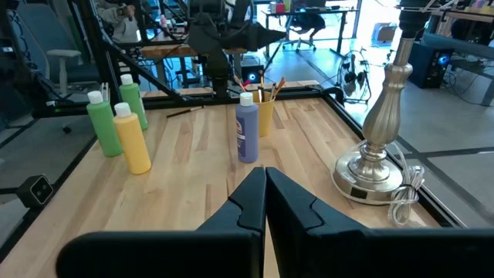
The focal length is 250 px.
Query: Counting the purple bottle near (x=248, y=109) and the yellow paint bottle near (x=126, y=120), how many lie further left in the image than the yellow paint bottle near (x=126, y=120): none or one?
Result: none
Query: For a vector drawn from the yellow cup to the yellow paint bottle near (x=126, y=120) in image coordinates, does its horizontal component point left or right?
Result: left
